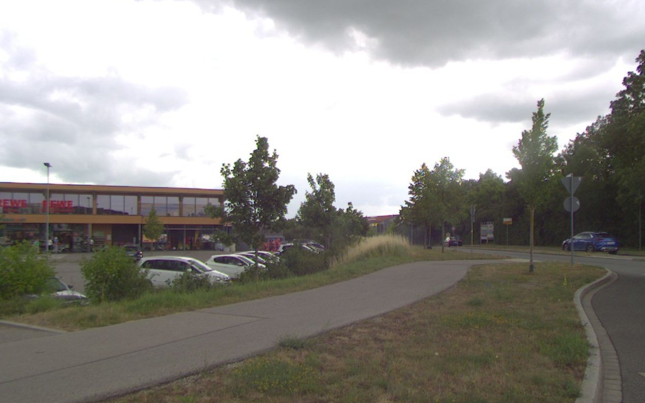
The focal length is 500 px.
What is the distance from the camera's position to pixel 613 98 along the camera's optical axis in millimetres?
40893

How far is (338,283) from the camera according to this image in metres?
12.9

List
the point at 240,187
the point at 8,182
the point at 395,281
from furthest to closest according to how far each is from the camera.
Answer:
the point at 8,182 → the point at 240,187 → the point at 395,281

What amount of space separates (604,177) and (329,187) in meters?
31.6

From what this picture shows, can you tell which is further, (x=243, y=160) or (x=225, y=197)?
(x=225, y=197)

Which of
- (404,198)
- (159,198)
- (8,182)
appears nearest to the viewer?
(404,198)

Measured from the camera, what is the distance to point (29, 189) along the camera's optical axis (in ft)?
211

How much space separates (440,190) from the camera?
33.1 metres

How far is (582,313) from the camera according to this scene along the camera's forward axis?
25.1 feet

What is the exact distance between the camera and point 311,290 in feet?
38.0

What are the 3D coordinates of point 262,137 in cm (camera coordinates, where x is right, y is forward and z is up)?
(-236, 1994, 241)

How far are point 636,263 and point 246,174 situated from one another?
51.9 feet

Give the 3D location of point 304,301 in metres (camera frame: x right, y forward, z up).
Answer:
(-0.34, 9.48, -1.83)

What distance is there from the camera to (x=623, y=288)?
1137cm

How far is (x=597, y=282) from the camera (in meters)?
12.2

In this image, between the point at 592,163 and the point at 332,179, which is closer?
the point at 332,179

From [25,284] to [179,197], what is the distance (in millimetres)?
59833

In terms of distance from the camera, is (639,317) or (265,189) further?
(265,189)

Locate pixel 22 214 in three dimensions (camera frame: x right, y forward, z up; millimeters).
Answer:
(-32934, 56268, -1484)

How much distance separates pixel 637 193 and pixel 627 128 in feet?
18.9

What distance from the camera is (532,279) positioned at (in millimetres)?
13251

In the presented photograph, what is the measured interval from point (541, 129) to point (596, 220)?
35.7 m

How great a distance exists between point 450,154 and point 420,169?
20.3ft
